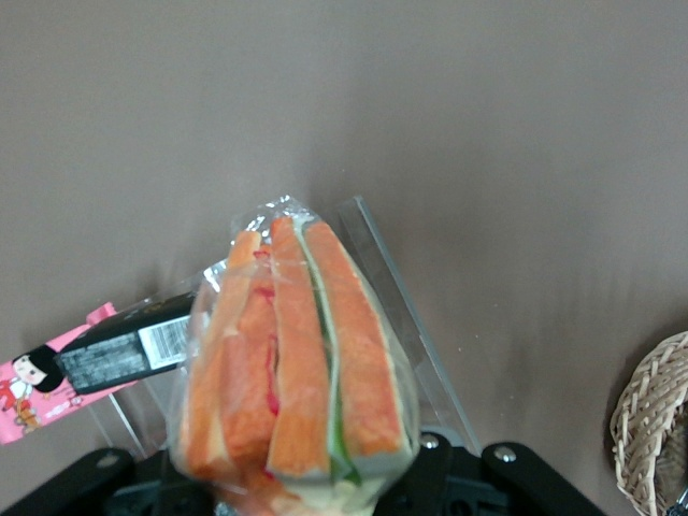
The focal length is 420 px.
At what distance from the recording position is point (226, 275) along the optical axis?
0.135 meters

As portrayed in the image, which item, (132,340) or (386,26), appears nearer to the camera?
(132,340)

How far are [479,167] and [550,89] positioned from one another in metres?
0.083

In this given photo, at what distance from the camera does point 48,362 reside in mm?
264

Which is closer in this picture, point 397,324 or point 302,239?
point 302,239

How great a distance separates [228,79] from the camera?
1.040ft

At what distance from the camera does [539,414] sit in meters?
0.353

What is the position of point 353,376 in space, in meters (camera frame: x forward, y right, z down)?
(0.097, 0.001, 0.028)

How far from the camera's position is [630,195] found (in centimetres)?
33.8

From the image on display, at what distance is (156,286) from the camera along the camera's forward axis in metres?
0.330

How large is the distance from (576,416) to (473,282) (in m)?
0.151

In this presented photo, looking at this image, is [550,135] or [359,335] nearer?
[359,335]

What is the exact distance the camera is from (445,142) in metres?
0.328

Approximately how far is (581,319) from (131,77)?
16.14 inches

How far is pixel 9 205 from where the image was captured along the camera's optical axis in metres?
0.319

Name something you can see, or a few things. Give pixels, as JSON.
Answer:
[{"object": "clear-wrapped triangular sandwich", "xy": [292, 367]}]

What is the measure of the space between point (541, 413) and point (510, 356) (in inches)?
2.32

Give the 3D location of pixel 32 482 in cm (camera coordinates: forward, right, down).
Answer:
(34.1, -26.2, 18.6)
